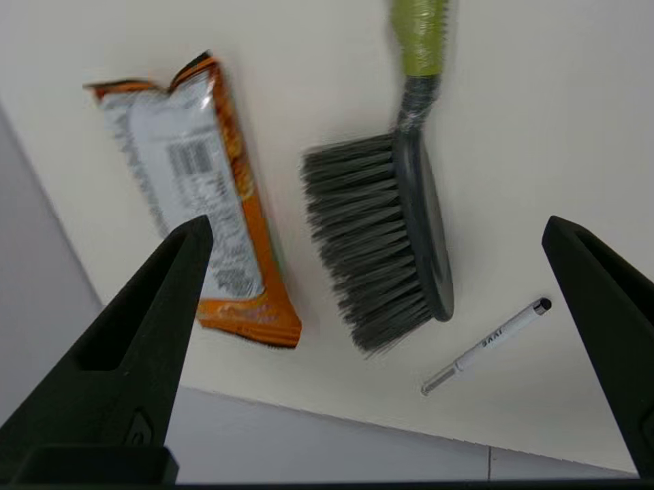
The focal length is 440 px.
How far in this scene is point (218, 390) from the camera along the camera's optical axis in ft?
1.598

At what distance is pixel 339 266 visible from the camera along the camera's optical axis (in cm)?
27.8

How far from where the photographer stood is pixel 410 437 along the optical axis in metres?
0.412

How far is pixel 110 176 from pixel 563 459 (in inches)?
18.11

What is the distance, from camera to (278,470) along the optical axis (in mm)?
400

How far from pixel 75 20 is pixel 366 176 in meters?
0.234

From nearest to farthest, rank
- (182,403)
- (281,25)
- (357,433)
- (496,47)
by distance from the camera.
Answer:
(496,47)
(281,25)
(357,433)
(182,403)

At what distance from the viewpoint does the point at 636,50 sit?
0.201m

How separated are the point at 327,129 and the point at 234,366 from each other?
293 mm

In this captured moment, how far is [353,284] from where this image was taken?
28.0 cm

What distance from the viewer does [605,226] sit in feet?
0.817

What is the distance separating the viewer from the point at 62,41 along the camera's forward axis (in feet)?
1.064

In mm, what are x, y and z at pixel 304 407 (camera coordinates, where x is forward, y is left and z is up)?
(464, 24, -173)

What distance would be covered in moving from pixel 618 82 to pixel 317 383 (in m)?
0.348

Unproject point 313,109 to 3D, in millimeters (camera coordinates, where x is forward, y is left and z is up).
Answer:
(279, 8, 86)

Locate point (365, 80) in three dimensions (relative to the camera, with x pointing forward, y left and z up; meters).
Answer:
(0.257, -0.023, 0.096)

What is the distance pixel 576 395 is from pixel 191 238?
1.089 ft

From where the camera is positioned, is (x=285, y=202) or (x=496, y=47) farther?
(x=285, y=202)

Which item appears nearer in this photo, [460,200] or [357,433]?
[460,200]

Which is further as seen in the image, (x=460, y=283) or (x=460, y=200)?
(x=460, y=283)

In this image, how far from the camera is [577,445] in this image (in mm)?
351

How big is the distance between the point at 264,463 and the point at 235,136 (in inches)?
11.74

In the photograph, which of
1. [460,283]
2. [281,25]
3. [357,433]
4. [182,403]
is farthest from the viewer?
[182,403]
